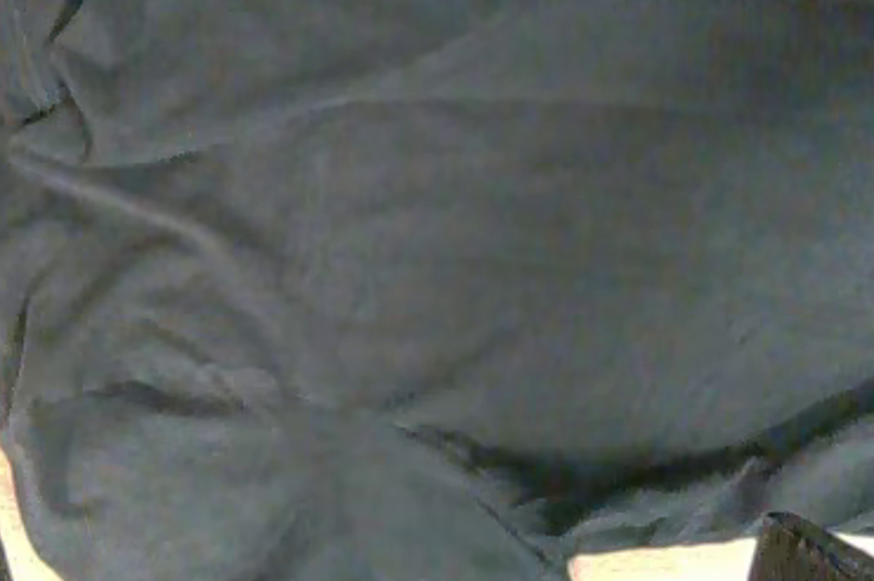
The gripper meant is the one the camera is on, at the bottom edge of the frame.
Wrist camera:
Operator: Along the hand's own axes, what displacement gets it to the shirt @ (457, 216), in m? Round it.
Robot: 0.03 right, 0.05 down, 0.26 forward
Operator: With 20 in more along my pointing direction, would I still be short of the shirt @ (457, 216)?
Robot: Nope
